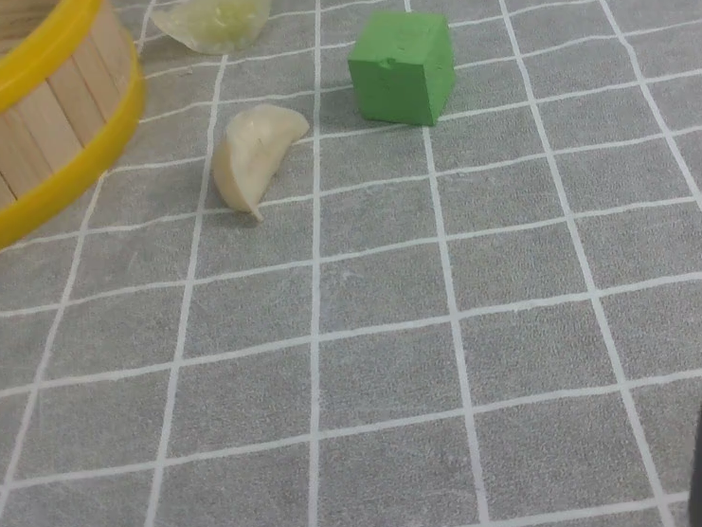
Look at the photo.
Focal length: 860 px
What's the z-distance of the point at (119,435) from the camera (meters)?
0.288
Seen from the camera, which is farther off, the point at (587,40) or the point at (118,466)?
point at (587,40)
Quick one: depth of the point at (519,121) (meters)?
0.367
Judging from the image, how far is the dumpling located at (251,152) from the point at (311,84) (meters)?
0.079
How far away does the dumpling located at (251,152) sit from the point where this was shot (meters)?
0.356
The point at (305,67) is how far from the point at (659,31) (meters)?
0.173
How far from the point at (519,121) is the point at (118,466) (meters)?
0.211
